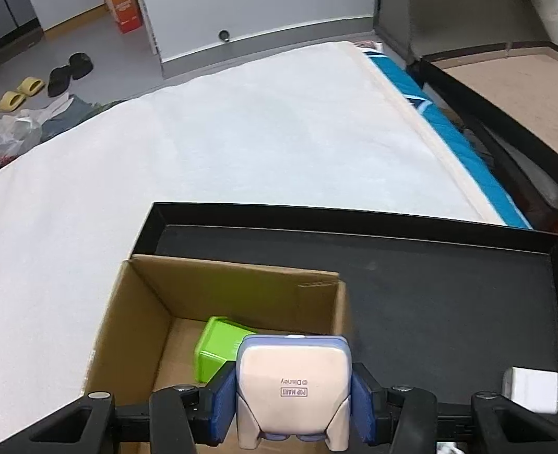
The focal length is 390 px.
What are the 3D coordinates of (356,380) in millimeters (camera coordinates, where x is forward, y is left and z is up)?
(113, -24, -47)

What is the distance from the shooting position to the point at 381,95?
50.3 centimetres

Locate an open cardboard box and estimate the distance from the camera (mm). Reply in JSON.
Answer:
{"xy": [138, 308], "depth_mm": 280}

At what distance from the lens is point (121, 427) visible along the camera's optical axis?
0.079 metres

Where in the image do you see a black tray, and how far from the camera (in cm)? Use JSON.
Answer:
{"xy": [466, 298], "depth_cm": 32.0}

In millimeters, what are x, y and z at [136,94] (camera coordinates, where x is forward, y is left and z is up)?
(1440, 571, 546)

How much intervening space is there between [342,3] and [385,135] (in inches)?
51.48

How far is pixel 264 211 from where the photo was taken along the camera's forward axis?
0.372m

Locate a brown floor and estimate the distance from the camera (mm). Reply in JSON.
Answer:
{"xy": [555, 104], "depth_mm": 522}

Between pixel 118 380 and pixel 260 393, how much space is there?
0.181m

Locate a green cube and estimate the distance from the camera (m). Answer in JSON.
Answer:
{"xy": [214, 352], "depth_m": 0.261}

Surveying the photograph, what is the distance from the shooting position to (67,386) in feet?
1.039

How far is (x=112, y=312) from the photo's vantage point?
250mm

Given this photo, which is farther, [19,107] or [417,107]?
[19,107]

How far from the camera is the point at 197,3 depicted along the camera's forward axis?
4.278ft

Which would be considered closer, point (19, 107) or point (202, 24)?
point (202, 24)

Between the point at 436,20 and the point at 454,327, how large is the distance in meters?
0.604

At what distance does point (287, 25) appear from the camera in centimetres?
148.5

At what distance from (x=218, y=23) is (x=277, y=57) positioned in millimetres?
993

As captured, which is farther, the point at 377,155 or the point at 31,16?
the point at 31,16

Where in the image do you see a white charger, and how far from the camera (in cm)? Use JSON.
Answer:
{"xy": [532, 389], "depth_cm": 24.7}

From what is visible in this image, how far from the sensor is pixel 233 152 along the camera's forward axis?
0.474 m
